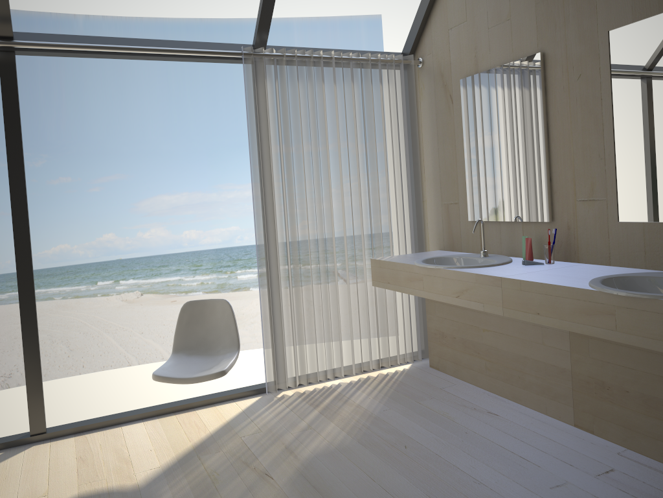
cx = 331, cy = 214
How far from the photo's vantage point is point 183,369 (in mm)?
2842

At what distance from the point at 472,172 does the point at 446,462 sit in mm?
1691

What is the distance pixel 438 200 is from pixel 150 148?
10497 millimetres

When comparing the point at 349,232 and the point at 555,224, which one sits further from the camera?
the point at 349,232

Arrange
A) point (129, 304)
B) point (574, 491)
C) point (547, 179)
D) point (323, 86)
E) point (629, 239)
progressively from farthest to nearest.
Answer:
point (129, 304), point (323, 86), point (547, 179), point (629, 239), point (574, 491)

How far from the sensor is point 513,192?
318cm

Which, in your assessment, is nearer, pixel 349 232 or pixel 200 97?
pixel 349 232

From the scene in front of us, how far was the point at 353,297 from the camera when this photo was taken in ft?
12.1

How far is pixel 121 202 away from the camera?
42.2ft

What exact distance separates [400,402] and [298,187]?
4.61ft

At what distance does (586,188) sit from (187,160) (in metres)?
11.5

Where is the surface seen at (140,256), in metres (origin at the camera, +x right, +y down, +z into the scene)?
(-4.33, 0.95, 13.02)

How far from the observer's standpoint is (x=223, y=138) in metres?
13.5

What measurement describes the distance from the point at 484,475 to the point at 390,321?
1537mm

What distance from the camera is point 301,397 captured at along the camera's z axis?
11.3 ft

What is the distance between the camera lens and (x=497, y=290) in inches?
102

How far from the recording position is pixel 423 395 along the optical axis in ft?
10.9

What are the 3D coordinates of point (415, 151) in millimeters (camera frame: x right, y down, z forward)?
(573, -428, 3890)

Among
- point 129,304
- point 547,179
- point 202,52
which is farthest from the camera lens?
point 129,304

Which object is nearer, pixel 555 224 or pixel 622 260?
pixel 622 260

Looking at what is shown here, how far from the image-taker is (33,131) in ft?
39.9

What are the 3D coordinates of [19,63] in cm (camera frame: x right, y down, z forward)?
(-655, -317, 1202)

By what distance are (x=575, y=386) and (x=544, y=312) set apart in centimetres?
64
